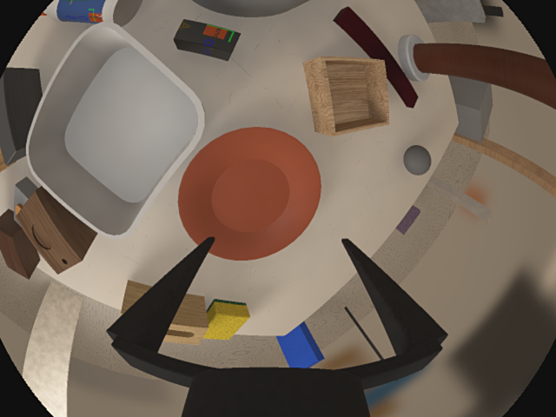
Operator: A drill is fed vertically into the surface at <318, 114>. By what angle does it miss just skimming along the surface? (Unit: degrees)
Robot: 0
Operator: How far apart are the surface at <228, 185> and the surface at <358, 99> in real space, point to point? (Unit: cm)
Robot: 20.4
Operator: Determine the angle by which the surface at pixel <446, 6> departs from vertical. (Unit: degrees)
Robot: 0
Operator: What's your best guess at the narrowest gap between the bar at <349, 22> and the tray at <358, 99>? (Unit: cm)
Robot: 1.6
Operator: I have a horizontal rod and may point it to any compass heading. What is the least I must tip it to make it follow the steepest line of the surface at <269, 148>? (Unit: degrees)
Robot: 24
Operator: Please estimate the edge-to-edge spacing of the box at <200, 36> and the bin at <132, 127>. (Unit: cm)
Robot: 2.1
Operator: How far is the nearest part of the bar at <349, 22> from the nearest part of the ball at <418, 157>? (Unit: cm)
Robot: 6.8
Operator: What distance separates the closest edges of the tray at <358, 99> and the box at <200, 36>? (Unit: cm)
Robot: 7.8
